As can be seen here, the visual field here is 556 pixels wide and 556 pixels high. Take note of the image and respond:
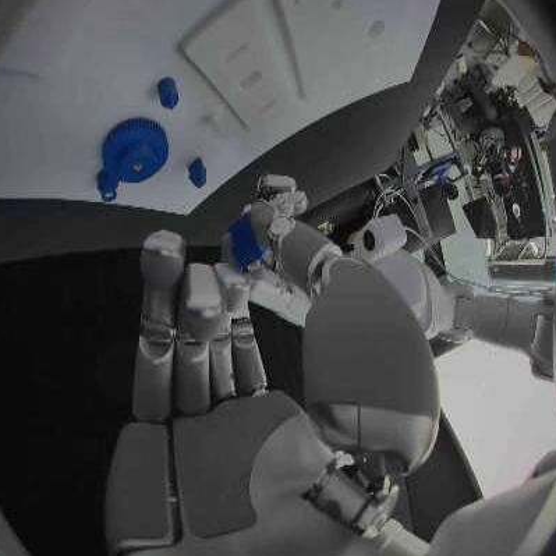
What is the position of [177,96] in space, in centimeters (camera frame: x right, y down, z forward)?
(-6.9, -10.3, 9.7)

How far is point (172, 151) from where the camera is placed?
158mm

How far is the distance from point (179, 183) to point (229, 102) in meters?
0.118

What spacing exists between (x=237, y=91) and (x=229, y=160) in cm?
10.2

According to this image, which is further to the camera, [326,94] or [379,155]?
[379,155]

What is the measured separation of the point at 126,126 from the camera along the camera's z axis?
0.098 meters

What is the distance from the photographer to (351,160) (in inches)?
15.29

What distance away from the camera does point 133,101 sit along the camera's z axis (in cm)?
8.9

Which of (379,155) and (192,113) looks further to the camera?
(379,155)

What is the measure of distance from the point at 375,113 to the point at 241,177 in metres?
0.233

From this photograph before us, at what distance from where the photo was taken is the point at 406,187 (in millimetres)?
986

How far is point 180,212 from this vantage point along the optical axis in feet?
0.916

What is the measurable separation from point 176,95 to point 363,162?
17.52 inches

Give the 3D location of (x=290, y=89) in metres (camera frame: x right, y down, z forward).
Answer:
(0.014, -0.148, 0.150)

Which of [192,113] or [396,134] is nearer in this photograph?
[192,113]

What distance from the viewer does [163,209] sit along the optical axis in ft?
0.800

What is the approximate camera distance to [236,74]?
112 mm
